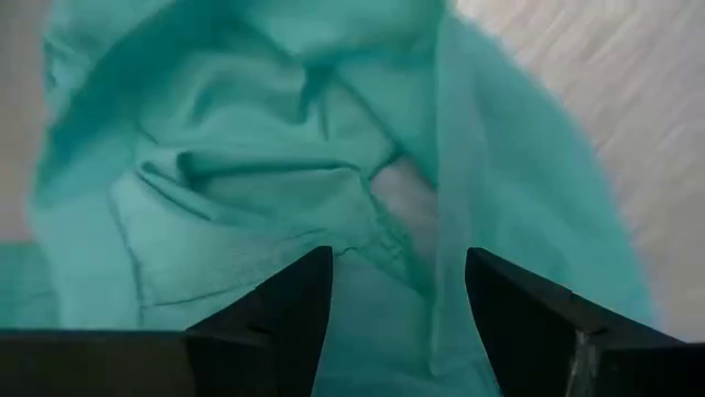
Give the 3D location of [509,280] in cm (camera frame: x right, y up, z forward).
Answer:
(3.4, -1.7, 7.8)

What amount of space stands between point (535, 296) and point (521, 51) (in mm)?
151

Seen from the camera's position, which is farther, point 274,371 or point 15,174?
point 15,174

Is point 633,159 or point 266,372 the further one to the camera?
point 633,159

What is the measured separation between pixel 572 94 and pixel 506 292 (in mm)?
150

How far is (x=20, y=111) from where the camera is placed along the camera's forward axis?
7.33 inches

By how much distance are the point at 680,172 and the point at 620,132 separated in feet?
0.14

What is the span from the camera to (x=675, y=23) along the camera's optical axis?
17.4 cm

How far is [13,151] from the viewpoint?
0.19 meters

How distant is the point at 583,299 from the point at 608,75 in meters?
0.16

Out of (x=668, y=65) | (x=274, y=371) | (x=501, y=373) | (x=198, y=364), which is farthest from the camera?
(x=668, y=65)

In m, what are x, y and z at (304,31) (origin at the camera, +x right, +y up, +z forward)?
(-0.022, 0.074, 0.154)

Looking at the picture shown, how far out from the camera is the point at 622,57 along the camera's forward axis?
0.18m

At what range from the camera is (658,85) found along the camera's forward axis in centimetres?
18.0

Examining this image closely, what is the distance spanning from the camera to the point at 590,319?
6.2cm

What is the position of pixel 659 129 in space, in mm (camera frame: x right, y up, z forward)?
(158, 38, 184)

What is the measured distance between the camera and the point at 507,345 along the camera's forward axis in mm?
79

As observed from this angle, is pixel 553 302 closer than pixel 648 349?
No

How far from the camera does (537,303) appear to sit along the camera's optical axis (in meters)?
0.07

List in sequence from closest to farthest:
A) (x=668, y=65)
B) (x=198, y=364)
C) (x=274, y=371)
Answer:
1. (x=198, y=364)
2. (x=274, y=371)
3. (x=668, y=65)

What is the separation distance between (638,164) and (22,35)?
1.069 ft

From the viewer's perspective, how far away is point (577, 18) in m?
0.17

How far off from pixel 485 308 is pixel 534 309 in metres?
0.02
